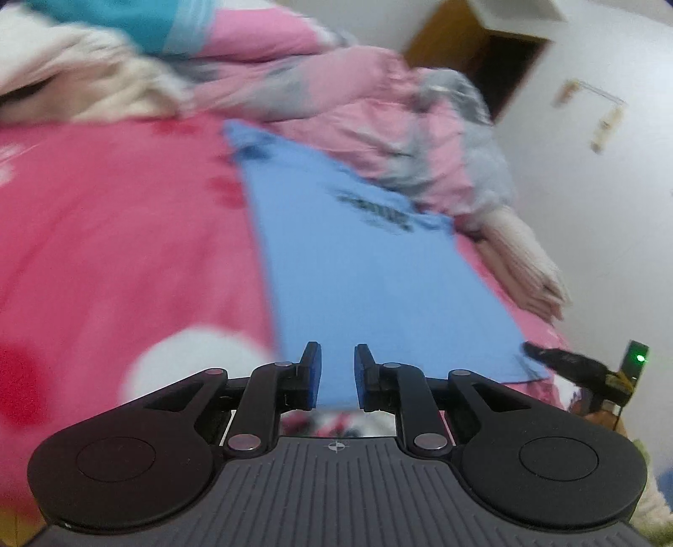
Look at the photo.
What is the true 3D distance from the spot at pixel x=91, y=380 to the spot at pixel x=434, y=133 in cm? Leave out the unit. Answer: 88.2
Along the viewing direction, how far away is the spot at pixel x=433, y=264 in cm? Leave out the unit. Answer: 52.0
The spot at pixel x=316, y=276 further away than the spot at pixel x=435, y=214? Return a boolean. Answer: false
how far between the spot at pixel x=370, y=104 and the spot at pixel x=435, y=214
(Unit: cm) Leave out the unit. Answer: 35.3
